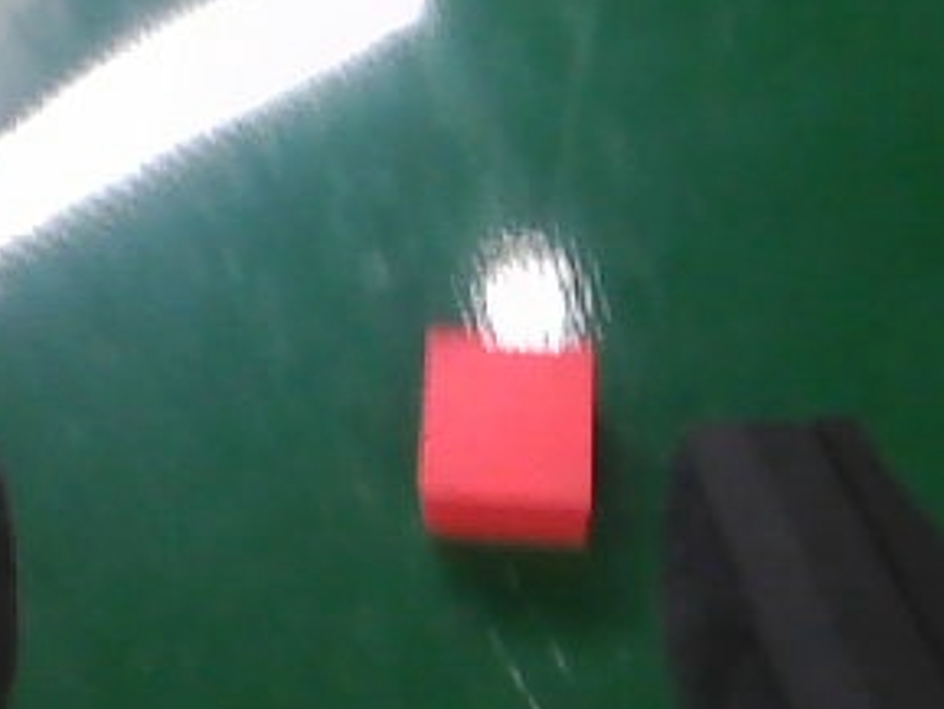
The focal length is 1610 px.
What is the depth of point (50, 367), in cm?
38.8
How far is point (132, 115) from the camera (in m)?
0.421
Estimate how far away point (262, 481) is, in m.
0.369
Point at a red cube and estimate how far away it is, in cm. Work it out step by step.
Location: (507, 410)
Opposite edges: (501, 540), (514, 351)
Size in pixels = sqrt((514 - 501)^2 + (540 - 351)^2) = 189 px
True size ≈ 4.0 cm
Distance from the camera = focal length * true size / size in pixels = 1610 * 4.0 / 189 = 34.1 cm
